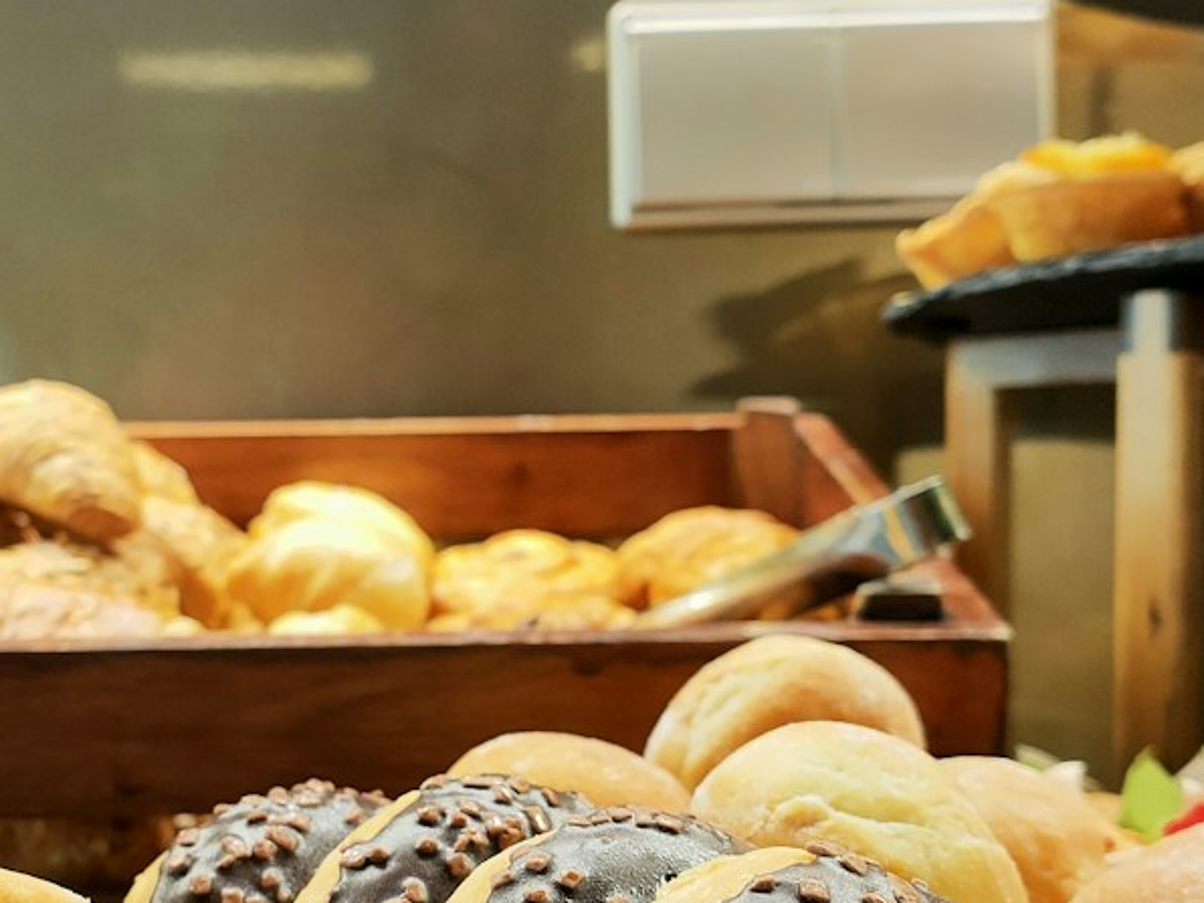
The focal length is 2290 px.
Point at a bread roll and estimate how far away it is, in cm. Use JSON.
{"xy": [869, 815], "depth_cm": 38.4}
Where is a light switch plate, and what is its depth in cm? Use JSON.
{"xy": [821, 102], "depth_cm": 83.5}
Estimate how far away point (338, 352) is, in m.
0.890
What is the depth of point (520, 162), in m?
0.879
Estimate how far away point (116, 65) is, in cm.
88.5
